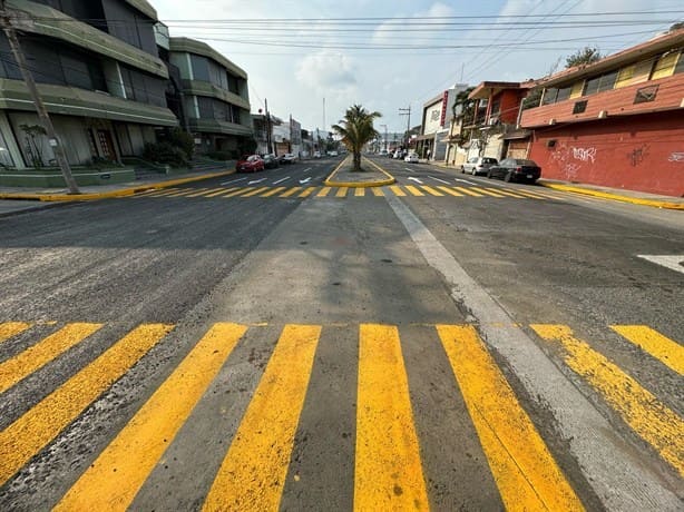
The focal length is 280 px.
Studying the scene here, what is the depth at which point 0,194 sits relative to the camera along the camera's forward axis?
11867mm

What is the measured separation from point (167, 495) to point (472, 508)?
1.69 metres

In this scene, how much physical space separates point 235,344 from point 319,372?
0.98 metres

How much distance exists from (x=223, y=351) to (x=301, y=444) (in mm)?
1337

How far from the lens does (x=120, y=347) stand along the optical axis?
281 centimetres

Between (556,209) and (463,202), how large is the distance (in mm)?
3028

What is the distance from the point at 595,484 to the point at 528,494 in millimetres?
427

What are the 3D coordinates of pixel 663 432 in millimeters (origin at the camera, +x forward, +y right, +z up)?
(1917, 2237, -1229)

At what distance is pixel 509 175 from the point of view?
1814cm

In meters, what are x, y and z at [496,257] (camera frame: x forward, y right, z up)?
(5.24, 2.94, -0.03)

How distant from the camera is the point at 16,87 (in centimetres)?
1377

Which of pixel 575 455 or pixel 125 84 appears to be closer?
pixel 575 455

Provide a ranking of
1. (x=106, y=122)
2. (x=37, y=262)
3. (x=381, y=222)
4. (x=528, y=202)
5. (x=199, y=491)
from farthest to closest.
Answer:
(x=106, y=122) → (x=528, y=202) → (x=381, y=222) → (x=37, y=262) → (x=199, y=491)

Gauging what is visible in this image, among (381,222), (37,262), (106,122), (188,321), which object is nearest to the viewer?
(188,321)

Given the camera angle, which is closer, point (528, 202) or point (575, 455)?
point (575, 455)

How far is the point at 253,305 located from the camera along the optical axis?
360cm

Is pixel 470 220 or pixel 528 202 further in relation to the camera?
pixel 528 202

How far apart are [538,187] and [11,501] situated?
20881 millimetres

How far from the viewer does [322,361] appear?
2.62 metres

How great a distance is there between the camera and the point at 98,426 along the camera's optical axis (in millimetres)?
1987

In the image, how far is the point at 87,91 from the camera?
56.7 feet

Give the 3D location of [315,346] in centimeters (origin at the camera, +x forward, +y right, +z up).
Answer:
(282, -27, -93)

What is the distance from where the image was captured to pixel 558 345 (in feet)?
9.25
